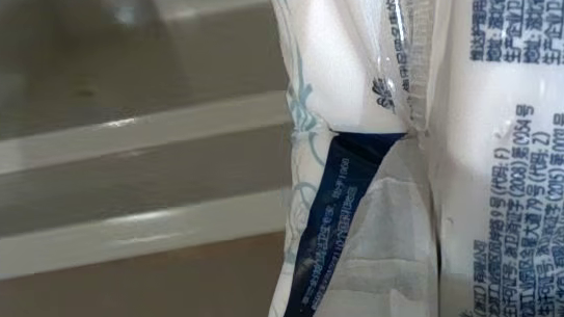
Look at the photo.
A string stretched from the spot at [234, 68] to the spot at [50, 257] would measure 133 mm.
The actual distance between the spot at [190, 129] and the spot at [206, 43] is close to 106 mm.
In the depth comparison of the spot at [64, 208] and the spot at [234, 68], the closer one is the spot at [64, 208].
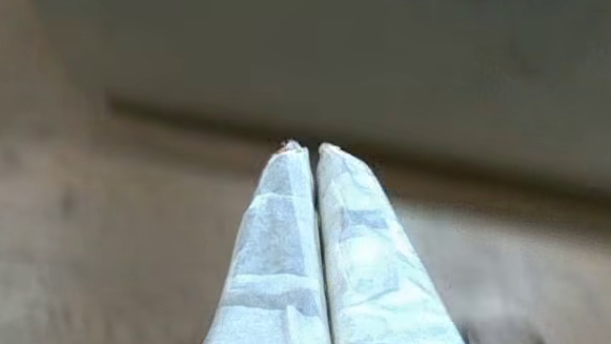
A string stretched from the spot at [531, 64] to the spot at [56, 264] would measure 657 mm.
The actual distance between the spot at [592, 42] and the spot at [555, 326] is close to 552 mm.
In the depth comparison of the spot at [555, 326] and the spot at [272, 65], the closer one is the spot at [272, 65].
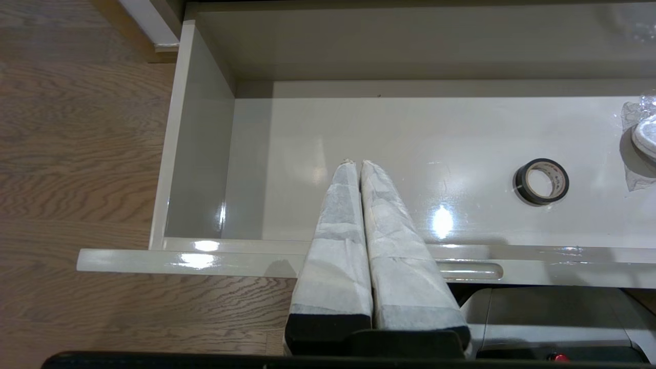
A string stretched from the spot at [479, 19] to the spot at [322, 50] would measure 202 mm.
The actual distance between the spot at [113, 332] and the spot at [460, 219] is close to 916 mm.
In the depth comparison of the spot at [479, 19] and the spot at [86, 94], the closer one is the spot at [479, 19].
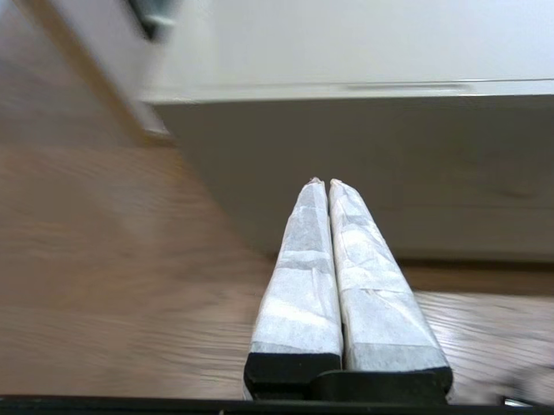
A string stretched from the spot at [209, 40] to the spot at [249, 279] would measure 625 mm.
The actual distance between the spot at [520, 203] and the spot at [553, 144] is close to 153 mm.
In the depth comparison of the spot at [90, 54] and the spot at [18, 297], the closer one is the spot at [90, 54].
